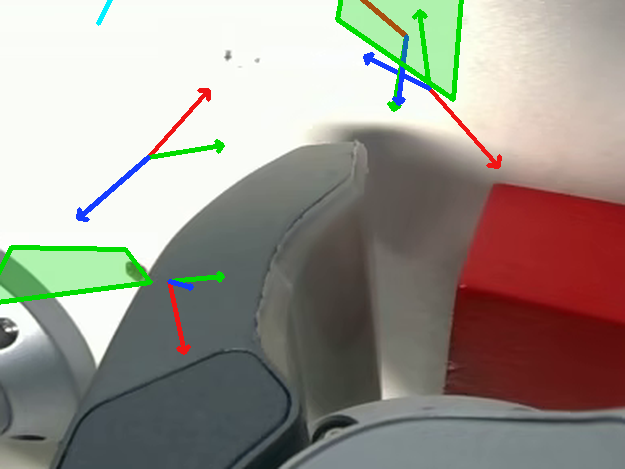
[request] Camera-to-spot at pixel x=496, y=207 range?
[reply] about 13.1 centimeters
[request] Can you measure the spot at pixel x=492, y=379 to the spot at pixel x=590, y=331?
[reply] about 2.3 centimeters
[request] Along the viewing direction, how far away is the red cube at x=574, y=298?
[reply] about 10.8 centimeters
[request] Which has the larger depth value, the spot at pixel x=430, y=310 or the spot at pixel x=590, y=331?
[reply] the spot at pixel x=430, y=310
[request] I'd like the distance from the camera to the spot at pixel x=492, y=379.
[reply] about 12.2 centimeters
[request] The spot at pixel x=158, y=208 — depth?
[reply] about 18.8 centimeters
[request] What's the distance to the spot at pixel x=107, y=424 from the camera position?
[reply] about 7.1 centimeters
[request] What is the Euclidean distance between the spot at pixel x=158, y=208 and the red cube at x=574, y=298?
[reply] about 12.3 centimeters
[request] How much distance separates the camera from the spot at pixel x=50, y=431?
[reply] about 26.1 centimeters
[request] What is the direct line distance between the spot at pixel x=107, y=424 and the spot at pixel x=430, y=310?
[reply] about 11.0 centimeters
